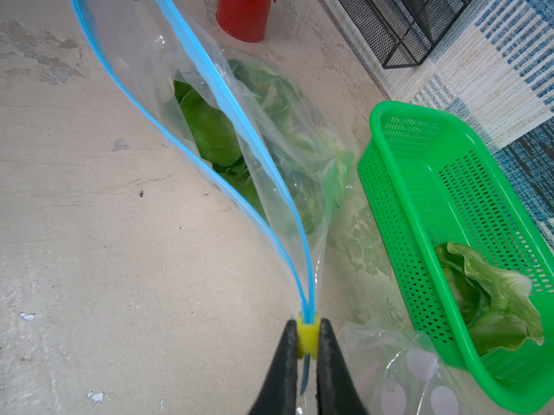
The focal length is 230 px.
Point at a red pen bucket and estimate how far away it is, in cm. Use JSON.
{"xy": [240, 15], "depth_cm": 40.6}
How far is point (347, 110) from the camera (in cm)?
48.2
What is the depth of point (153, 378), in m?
0.200
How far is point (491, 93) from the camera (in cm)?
44.0
